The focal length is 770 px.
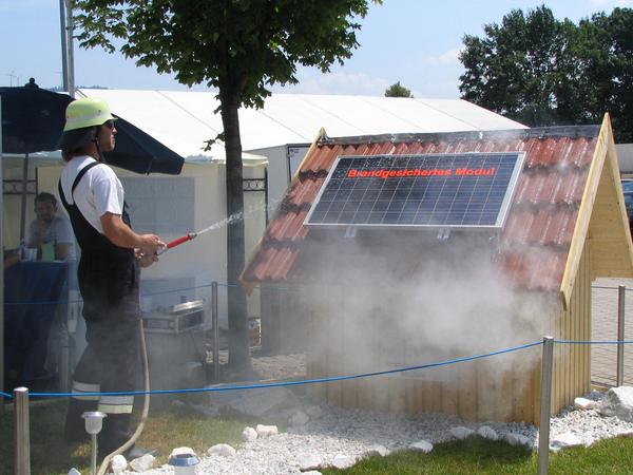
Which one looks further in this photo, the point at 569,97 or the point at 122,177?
the point at 569,97

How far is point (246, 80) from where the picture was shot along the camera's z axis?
7.52m

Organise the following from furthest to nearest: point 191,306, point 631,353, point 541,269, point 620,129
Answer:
point 620,129, point 631,353, point 191,306, point 541,269

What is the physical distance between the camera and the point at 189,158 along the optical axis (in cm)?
934

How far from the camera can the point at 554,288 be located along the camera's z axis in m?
5.15

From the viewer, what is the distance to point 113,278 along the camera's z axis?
5020 mm

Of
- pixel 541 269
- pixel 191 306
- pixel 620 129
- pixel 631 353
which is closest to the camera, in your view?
pixel 541 269

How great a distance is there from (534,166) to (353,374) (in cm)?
221

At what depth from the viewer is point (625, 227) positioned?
20.9ft

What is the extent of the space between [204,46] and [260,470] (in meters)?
4.15

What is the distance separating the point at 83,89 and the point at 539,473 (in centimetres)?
1052

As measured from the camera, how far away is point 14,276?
23.4ft

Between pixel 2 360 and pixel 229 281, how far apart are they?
8.59ft

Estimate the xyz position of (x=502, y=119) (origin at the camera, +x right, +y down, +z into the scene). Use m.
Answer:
(4.47, -2.82, 18.53)

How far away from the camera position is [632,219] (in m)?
20.6

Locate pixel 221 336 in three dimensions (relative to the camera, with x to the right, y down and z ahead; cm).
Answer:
(-125, 129, 1008)

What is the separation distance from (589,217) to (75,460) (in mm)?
4015

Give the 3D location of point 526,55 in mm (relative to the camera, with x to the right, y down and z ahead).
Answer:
(18316, -15837, 67188)

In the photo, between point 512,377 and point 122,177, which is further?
point 122,177

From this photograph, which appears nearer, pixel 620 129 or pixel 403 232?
pixel 403 232

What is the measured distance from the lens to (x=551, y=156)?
6.16 meters

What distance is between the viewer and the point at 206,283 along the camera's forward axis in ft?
33.6

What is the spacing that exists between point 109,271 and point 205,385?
102 inches
